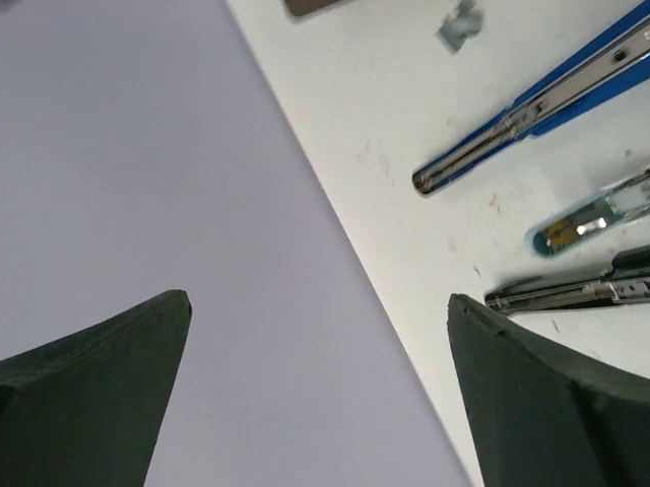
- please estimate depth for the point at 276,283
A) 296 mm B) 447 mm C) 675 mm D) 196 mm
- C)
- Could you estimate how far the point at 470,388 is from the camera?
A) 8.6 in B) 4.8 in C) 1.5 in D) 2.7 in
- B)
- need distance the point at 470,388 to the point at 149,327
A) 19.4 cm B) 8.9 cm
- B)
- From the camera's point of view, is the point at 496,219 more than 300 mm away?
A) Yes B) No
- A)
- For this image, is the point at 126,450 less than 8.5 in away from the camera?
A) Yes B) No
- A)
